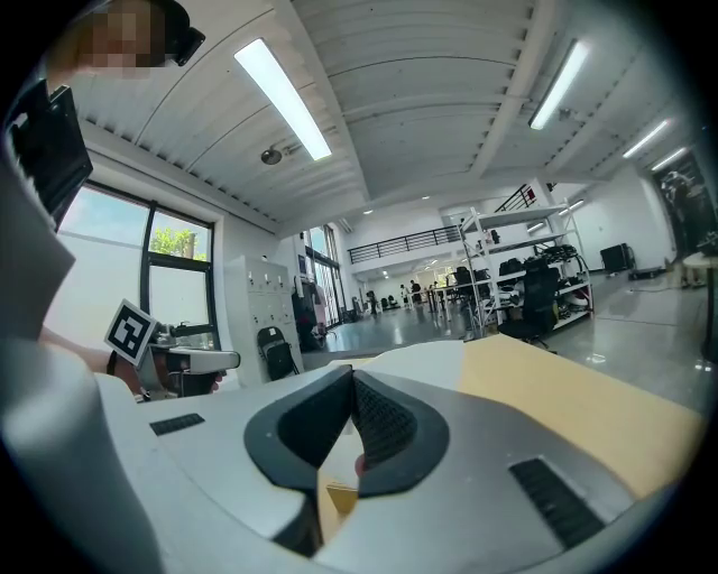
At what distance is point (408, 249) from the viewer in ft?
15.337

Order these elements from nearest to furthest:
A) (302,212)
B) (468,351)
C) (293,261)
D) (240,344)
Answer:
1. (468,351)
2. (240,344)
3. (302,212)
4. (293,261)

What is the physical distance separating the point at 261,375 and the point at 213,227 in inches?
83.39

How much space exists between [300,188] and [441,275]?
14.304 ft

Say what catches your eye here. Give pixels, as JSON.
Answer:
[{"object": "tissue", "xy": [432, 360]}]

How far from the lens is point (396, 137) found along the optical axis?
1574mm

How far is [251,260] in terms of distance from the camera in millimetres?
1854

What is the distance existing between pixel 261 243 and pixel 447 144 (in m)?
3.181

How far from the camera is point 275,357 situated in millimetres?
1781

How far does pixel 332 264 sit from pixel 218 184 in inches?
131.51

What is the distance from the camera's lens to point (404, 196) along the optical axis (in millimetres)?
2469

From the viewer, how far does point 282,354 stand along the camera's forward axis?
1899 millimetres

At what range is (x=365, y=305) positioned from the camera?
16.645 ft

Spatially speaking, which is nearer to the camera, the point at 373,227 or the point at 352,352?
the point at 352,352

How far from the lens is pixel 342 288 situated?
4.772 m

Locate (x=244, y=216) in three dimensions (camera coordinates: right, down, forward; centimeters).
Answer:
(-171.2, -107.7, 221.8)

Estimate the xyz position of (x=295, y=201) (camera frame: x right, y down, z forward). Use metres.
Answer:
(-0.972, -1.384, 2.479)

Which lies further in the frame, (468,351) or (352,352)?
(352,352)
